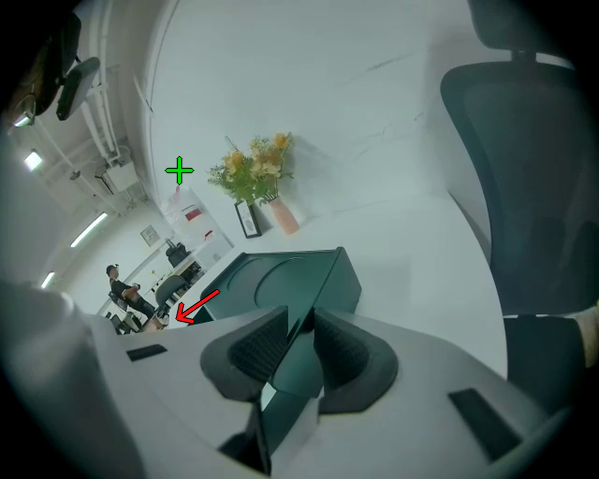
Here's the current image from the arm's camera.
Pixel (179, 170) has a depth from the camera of 89cm.
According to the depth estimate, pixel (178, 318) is 38cm from the camera.
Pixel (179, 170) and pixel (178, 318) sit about 111cm from each other.
